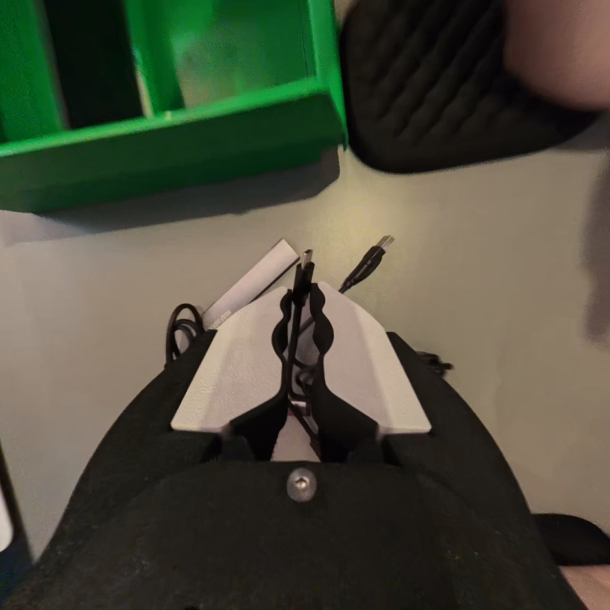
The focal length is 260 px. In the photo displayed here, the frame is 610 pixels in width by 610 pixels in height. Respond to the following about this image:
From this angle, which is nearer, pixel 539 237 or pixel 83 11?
pixel 83 11

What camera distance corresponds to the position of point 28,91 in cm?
21.5

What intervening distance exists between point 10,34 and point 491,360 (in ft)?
1.576

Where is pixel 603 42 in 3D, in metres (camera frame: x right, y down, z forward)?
(0.150, -0.132, 0.128)

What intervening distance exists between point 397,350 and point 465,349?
0.167 metres

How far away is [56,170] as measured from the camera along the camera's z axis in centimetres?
14.7

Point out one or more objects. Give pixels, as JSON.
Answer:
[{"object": "USB-C cable", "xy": [305, 264]}]

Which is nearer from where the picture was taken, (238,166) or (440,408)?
(440,408)

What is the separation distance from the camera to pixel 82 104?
0.147 m

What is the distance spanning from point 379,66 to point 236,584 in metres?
0.258

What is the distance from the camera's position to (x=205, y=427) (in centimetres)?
6.3

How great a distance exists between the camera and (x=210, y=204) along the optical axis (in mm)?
218

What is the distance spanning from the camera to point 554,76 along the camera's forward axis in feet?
0.490

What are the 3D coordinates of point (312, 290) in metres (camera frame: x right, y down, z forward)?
(0.004, -0.007, 0.126)

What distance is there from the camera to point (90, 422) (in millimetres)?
252

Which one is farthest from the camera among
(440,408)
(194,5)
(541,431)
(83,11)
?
(541,431)

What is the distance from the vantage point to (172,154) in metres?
0.147

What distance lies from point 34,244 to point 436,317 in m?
0.365
